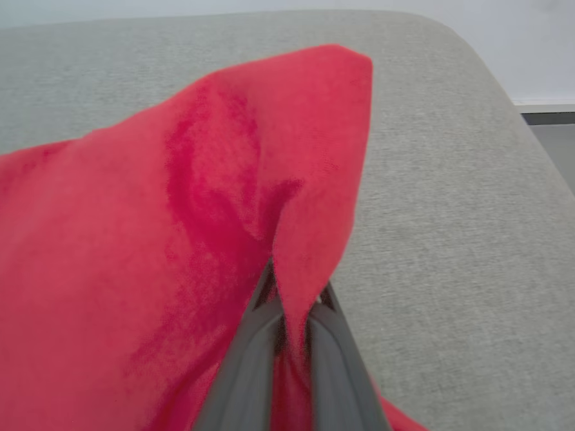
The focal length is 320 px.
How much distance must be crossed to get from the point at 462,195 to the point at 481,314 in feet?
0.23

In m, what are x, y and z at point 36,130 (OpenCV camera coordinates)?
(-0.148, -0.050, 0.187)

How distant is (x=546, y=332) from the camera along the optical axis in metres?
0.15

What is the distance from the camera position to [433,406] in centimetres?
13.0

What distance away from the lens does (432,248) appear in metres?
0.17

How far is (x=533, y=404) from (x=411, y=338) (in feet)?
0.20

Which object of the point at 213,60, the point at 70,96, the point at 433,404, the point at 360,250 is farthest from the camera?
the point at 213,60

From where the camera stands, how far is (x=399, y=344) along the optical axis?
0.14 metres

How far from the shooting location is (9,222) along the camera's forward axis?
0.13 meters

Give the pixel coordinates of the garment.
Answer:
(111,241)

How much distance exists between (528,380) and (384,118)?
16.3 centimetres

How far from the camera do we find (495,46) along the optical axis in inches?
20.83

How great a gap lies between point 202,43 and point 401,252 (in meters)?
0.21

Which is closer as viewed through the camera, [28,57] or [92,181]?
[92,181]

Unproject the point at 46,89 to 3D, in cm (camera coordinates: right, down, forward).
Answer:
(-15.8, -8.3, 20.8)

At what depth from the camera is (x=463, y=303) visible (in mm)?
153

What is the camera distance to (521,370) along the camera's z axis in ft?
0.46

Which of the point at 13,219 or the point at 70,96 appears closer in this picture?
the point at 13,219
